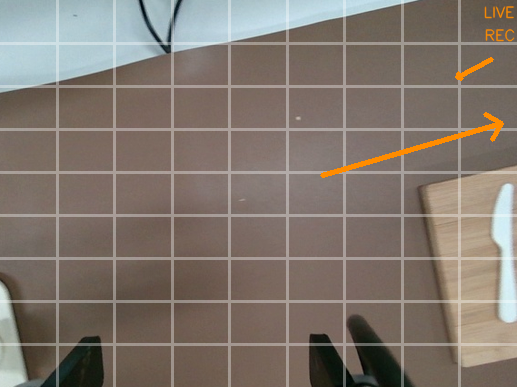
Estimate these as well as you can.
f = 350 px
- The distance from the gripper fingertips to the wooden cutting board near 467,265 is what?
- Right now, the wooden cutting board near 467,265 is 42.0 cm from the gripper tips.
